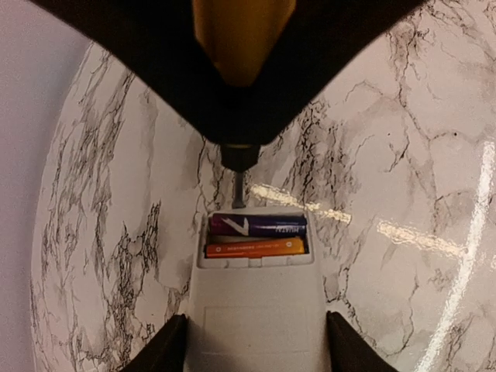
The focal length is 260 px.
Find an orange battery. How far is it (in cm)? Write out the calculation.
Position in the image: (291, 246)
Edge pixels: (206, 253), (303, 245)
Size in the image = sqrt((303 - 206)^2 + (253 - 245)^2) = 97 px
Actual size: about 4.2 cm
Distance from the camera = focal length * actual size / size in the image = 260 * 4.2 / 97 = 11.3 cm
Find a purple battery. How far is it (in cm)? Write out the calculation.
Position in the image: (231, 225)
Edge pixels: (209, 224), (305, 227)
Size in the image = sqrt((305 - 209)^2 + (227 - 224)^2) = 96 px
Actual size: about 4.3 cm
Distance from the camera = focal length * actual size / size in the image = 260 * 4.3 / 96 = 11.6 cm
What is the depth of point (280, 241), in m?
0.112
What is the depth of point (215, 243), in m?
0.115
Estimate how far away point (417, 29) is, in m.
0.156
